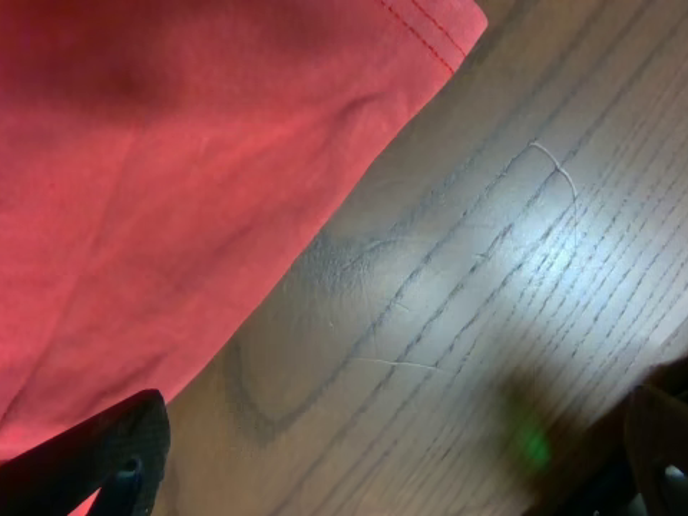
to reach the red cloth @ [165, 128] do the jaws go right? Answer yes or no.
no
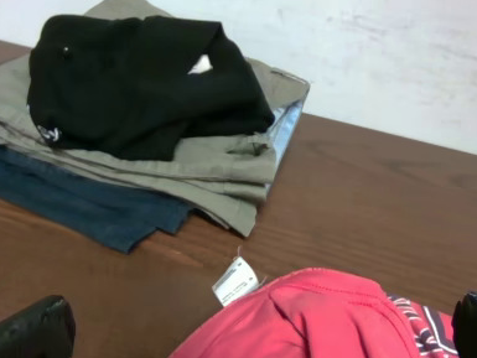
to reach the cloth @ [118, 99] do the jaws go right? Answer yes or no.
no
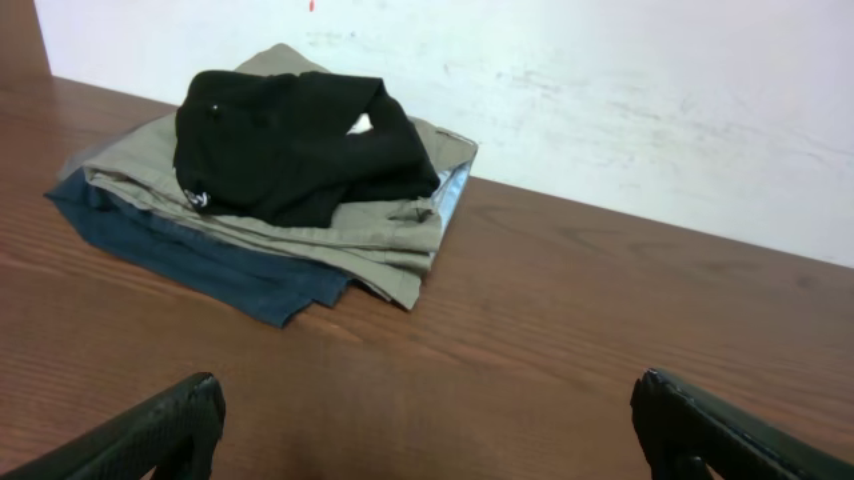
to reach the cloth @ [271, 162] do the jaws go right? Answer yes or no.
no
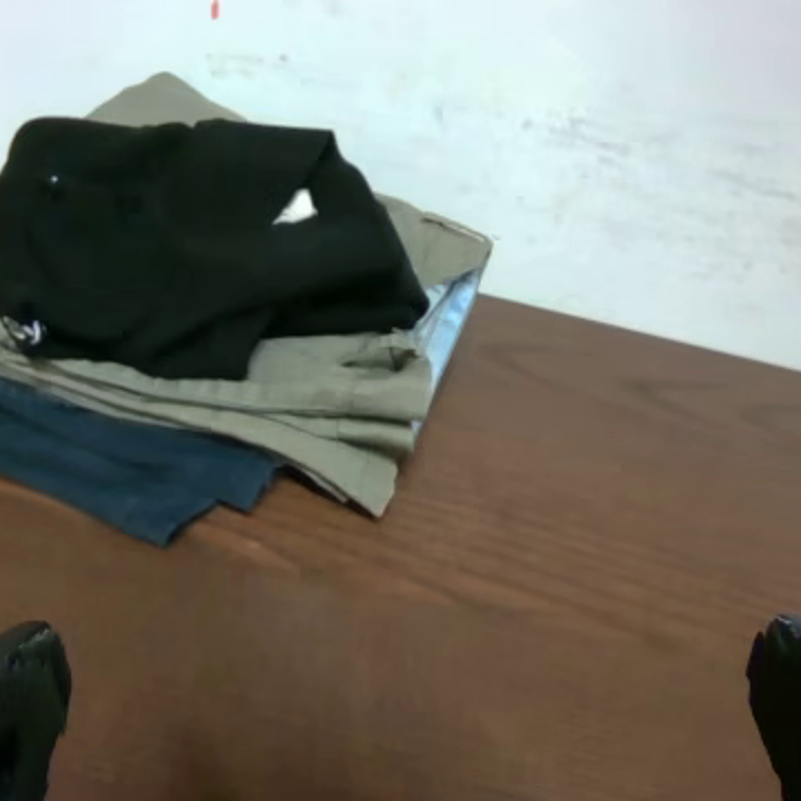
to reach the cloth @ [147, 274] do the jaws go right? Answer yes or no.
no
